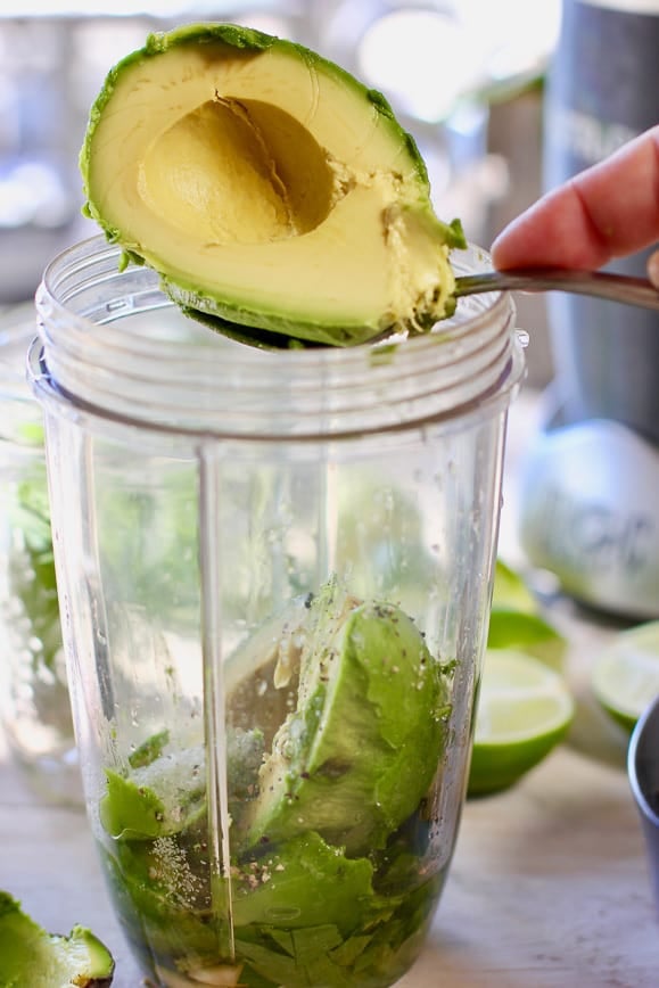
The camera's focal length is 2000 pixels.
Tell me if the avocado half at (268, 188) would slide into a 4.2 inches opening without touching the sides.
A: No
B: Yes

B: Yes

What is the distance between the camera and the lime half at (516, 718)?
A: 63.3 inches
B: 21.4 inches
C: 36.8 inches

B: 21.4 inches

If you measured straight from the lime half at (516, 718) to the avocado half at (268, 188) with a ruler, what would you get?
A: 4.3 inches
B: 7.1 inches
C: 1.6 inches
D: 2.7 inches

B: 7.1 inches

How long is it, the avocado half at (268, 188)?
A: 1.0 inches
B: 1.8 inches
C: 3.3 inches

C: 3.3 inches

